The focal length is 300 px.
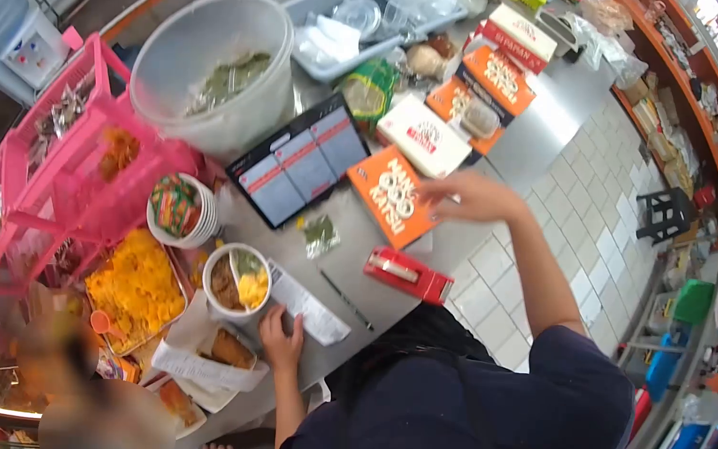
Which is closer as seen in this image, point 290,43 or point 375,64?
point 290,43

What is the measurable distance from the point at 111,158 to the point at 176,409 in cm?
55.5

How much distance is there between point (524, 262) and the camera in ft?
1.155

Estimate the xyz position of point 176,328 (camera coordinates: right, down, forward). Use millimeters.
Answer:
(-293, 179, 397)

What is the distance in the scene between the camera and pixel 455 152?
562 millimetres

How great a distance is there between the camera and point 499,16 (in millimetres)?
510

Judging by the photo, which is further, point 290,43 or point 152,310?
point 152,310

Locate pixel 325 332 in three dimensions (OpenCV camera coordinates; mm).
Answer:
(-61, 209, 538)

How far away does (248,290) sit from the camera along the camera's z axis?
48.9 cm

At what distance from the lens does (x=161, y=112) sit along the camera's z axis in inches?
18.25

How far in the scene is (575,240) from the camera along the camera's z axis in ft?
4.836

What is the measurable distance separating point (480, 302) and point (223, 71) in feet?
4.854

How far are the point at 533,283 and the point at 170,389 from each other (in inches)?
27.75

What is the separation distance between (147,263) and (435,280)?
1.901 ft

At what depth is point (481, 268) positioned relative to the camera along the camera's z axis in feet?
4.743

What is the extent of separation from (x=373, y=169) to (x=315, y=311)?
0.293 metres

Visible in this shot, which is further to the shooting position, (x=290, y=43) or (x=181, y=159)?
(x=181, y=159)

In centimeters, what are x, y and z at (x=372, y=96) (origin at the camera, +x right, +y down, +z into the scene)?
(3.1, -26.1, 56.4)

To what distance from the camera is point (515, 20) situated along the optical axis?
0.512m

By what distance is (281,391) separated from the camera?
0.469 meters

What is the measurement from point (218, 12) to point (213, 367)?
65.7 cm
